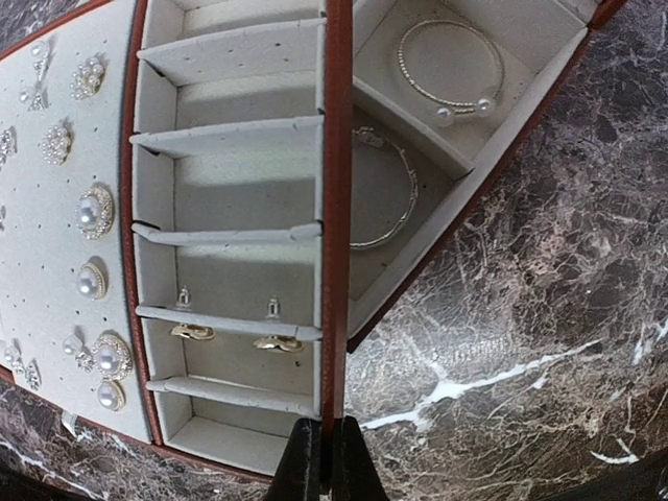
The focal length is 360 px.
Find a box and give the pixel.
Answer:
(475, 168)

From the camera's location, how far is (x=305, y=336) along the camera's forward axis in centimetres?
7.7

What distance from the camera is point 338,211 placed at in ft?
0.237

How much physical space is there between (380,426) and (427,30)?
0.229m

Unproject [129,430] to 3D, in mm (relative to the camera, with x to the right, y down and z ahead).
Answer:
(-62, 58, 93)

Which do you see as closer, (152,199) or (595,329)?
(152,199)

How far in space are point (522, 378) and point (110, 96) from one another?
0.754 ft

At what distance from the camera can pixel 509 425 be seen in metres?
0.181

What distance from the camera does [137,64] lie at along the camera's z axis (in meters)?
0.077

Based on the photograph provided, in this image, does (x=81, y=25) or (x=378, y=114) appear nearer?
(x=81, y=25)

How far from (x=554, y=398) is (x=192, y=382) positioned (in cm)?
20.3

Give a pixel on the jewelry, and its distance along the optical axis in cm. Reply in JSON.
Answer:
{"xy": [92, 214], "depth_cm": 8.2}

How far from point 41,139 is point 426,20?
0.193 meters

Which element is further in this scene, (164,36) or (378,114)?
(378,114)

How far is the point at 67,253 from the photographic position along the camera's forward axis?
8.7cm

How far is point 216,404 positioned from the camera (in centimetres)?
10.0

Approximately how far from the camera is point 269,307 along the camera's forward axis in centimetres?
9.3

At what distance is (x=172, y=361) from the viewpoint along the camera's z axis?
0.096m

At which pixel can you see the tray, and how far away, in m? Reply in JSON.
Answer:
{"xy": [334, 209], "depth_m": 0.072}

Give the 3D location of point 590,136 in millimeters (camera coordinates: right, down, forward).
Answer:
(152, -66, 158)
